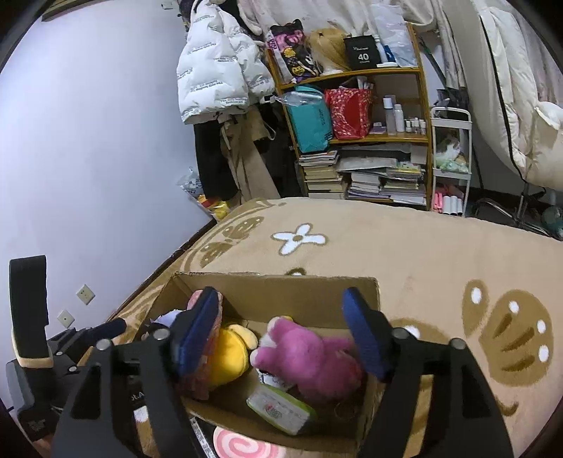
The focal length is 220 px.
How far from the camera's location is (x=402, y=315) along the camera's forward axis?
23.9 cm

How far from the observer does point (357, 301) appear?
10.3 cm

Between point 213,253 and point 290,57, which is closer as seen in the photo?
point 213,253

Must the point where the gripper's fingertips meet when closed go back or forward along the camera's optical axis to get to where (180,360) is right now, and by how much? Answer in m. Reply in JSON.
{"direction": "back", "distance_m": 0.067}

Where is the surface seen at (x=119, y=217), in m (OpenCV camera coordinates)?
(-0.854, -0.083, 0.913)

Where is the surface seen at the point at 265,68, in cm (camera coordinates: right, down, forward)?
(-7.0, -76.9, 79.5)

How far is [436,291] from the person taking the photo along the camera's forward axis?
24.4cm

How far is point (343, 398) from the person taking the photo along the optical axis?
0.539 ft

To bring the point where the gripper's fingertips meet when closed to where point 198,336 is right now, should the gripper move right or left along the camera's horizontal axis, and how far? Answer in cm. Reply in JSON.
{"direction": "left", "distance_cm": 3.5}

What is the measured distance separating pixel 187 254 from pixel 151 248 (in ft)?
2.511

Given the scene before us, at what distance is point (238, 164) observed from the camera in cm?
111.4

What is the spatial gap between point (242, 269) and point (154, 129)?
1080 mm

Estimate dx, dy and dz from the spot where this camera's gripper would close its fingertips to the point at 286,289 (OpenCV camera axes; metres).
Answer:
(0.005, 0.020, 0.083)

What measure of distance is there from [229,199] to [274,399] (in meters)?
1.120

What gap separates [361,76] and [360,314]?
1.021 meters

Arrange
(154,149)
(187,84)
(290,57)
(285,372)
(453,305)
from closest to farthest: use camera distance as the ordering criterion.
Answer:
(285,372), (453,305), (187,84), (290,57), (154,149)

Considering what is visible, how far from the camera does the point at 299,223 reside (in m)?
0.473

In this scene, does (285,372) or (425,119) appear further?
(425,119)

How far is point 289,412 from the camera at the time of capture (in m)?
0.130

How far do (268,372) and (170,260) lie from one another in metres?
1.204

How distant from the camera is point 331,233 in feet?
1.361

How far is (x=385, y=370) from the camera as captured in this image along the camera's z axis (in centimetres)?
6.2

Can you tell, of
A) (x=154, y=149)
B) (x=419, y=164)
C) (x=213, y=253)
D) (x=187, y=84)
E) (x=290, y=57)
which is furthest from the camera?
(x=154, y=149)

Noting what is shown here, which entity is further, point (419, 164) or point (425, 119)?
point (419, 164)

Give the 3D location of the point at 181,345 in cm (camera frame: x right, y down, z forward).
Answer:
(-3.6, 4.1, 6.6)

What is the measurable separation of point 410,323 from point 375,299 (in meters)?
0.125

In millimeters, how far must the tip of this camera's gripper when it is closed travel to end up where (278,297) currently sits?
104
